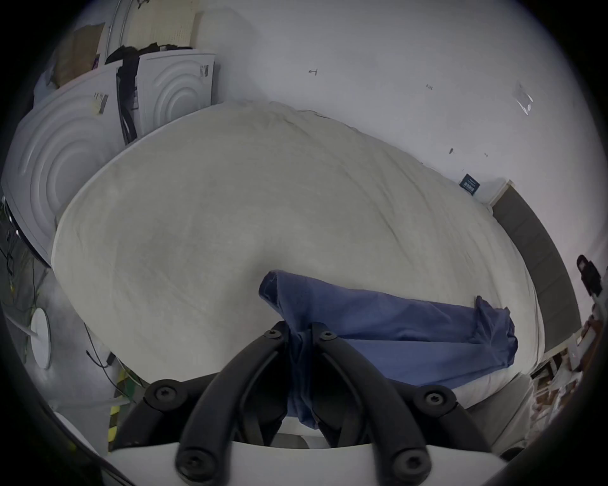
Q1. Along the viewing direction, how far away is pixel (288, 245) in inches? Leave out the unit.
A1. 10.3

Q2. Work out which of pixel (220, 146) and pixel (221, 280) is closer to the camera.
A2. pixel (221, 280)

Q3. What's nearer the camera in this picture, pixel (310, 156) or pixel (267, 203)?
A3. pixel (267, 203)

